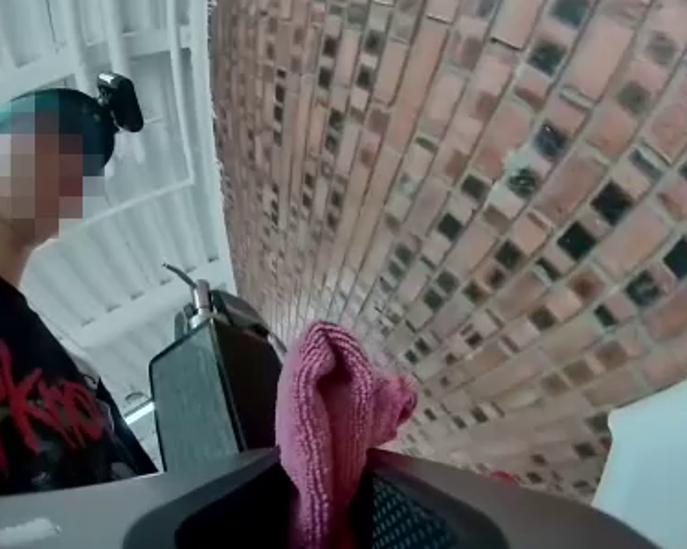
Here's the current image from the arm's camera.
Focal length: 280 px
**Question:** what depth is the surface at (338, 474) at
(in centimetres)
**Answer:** about 8.2 centimetres

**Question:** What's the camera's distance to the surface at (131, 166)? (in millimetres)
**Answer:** about 1368 millimetres

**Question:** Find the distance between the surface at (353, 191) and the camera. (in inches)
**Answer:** about 27.7 inches

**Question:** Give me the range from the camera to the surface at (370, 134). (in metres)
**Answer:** about 0.589 metres

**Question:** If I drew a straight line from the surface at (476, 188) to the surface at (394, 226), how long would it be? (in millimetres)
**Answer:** about 224 millimetres

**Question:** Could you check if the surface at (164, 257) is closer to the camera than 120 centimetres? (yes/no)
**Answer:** no

